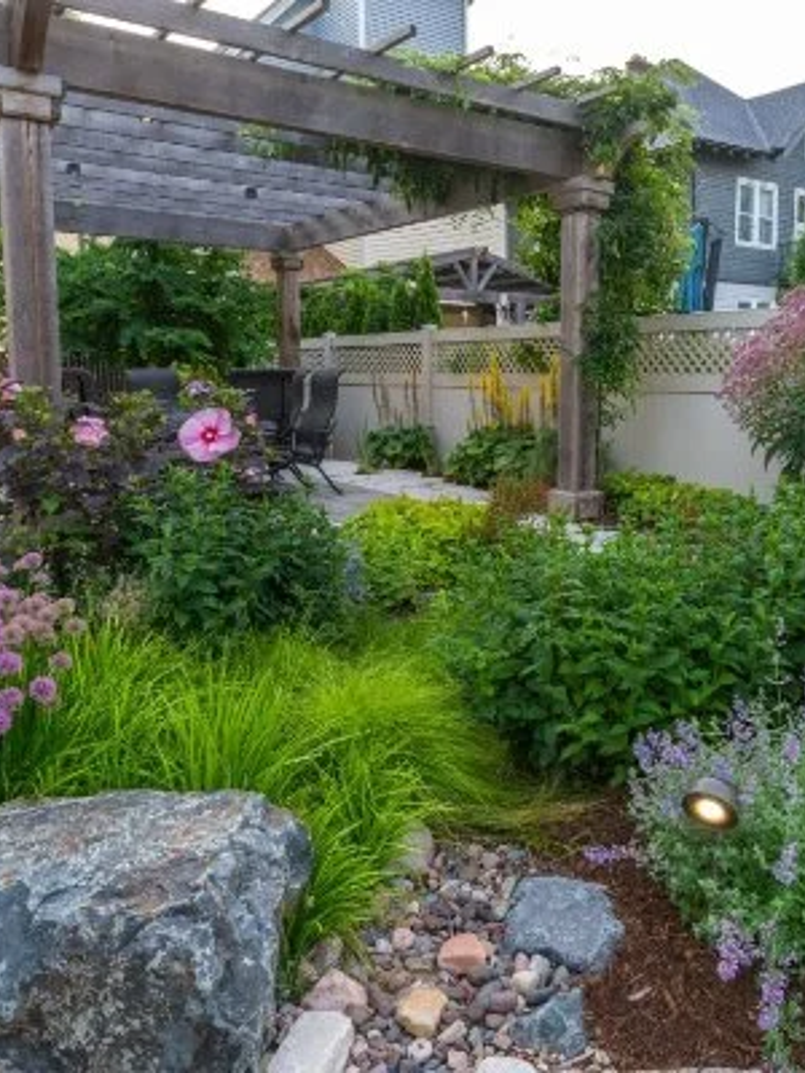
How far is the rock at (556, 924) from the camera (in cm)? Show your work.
Endpoints: (504, 926), (623, 926)
Physical span: about 22.4 cm
Apparent span = 623 - 504 = 119 px
Focal length: about 1010 px
Distance from the camera = focal length * physical span / apparent span = 1010 * 22.4 / 119 = 190.1 cm
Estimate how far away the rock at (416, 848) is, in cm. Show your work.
Endpoints: (416, 827), (416, 876)
Physical span: about 10.5 cm
Apparent span = 876 - 827 = 49 px
Distance from the camera = focal length * physical span / apparent span = 1010 * 10.5 / 49 = 216.4 cm
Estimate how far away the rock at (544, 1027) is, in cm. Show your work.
Endpoints: (511, 1033), (587, 1033)
Physical span: about 12.8 cm
Apparent span = 587 - 511 = 76 px
Distance from the camera = focal length * physical span / apparent span = 1010 * 12.8 / 76 = 170.1 cm
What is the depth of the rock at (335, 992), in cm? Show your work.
Endpoints: (302, 999), (368, 999)
Physical span: about 11.5 cm
Apparent span = 368 - 302 = 66 px
Distance from the camera = focal length * physical span / apparent span = 1010 * 11.5 / 66 = 176.0 cm
